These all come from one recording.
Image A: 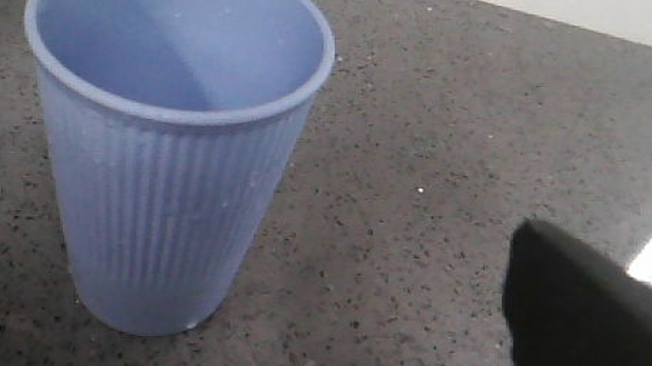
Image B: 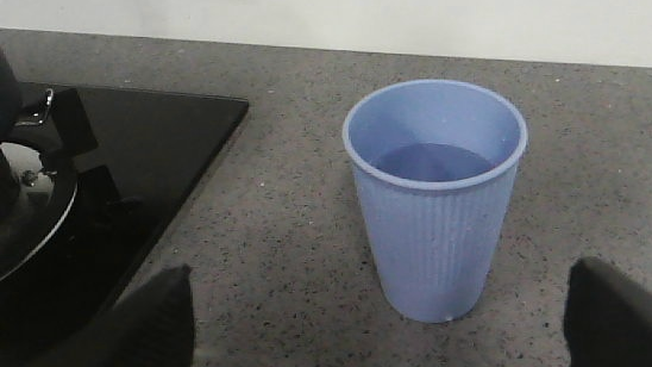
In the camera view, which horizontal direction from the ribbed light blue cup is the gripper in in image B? left
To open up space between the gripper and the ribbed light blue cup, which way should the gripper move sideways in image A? right
